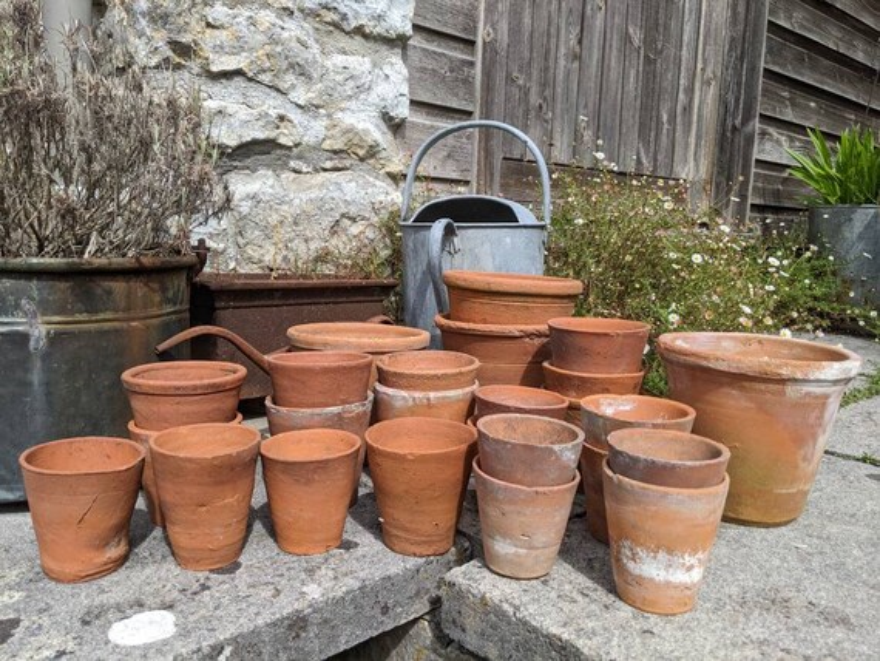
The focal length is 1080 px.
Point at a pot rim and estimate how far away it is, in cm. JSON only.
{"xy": [760, 365], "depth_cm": 110.2}
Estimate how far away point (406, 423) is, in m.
1.14
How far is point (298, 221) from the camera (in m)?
1.65
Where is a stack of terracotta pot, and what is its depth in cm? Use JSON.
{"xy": [525, 490], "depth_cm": 100.4}
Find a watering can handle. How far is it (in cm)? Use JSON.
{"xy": [477, 125], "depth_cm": 165.2}
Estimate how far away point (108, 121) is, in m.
1.19
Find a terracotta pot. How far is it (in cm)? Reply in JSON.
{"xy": [761, 411], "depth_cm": 111.5}
